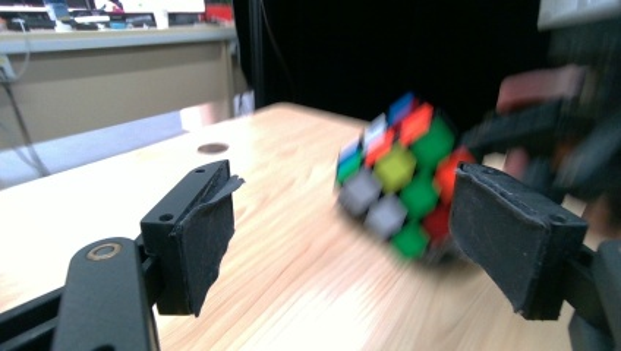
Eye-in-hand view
Q: Check: the point at [359, 285] nearer than 11 cm to camera? True or false?
A: False
Q: Relative to the camera, is the point at [188, 69] farther off than the point at [254, 316]? True or false?
A: True
Q: What's farther from the viewpoint: the point at [281, 123] or the cube at [399, 176]?
A: The point at [281, 123]
